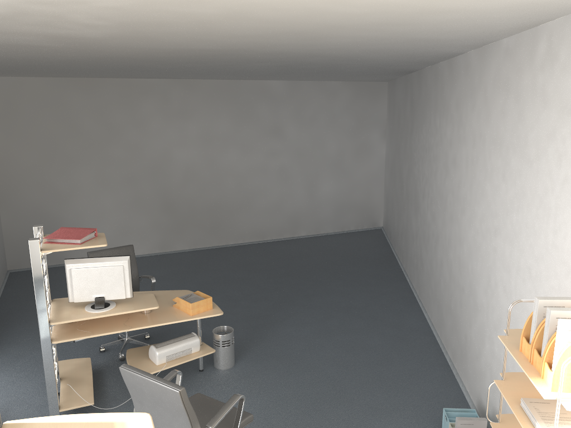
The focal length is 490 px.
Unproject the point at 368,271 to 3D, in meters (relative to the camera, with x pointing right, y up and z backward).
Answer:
(1.30, -0.89, -7.73)

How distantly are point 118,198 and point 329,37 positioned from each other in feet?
19.1

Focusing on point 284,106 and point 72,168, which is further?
point 284,106

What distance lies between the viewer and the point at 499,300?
3.63 metres

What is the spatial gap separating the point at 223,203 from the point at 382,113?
3683 mm

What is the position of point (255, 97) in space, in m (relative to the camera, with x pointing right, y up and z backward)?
(-0.54, 2.08, -8.84)

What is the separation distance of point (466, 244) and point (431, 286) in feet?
4.96

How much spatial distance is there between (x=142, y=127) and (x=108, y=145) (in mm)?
619

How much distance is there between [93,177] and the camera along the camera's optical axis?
8050 mm

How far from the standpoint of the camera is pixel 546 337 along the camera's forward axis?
2111 millimetres

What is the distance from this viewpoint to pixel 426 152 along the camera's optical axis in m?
6.16

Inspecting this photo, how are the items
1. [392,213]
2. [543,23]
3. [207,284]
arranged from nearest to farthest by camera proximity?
[543,23] → [207,284] → [392,213]

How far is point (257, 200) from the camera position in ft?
30.3

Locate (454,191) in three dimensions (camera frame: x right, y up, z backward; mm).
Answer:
(1669, 224, -4894)

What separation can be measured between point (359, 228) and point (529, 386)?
7770mm

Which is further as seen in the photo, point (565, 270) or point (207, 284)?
point (207, 284)

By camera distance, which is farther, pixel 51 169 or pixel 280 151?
pixel 280 151

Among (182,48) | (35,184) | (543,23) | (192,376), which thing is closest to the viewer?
(543,23)

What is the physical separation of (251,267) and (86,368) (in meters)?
3.60

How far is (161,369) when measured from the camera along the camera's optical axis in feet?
14.2

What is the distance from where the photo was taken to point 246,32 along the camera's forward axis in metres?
3.19

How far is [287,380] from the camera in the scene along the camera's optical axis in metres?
4.66

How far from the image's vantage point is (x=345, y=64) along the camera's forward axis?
5.73 m
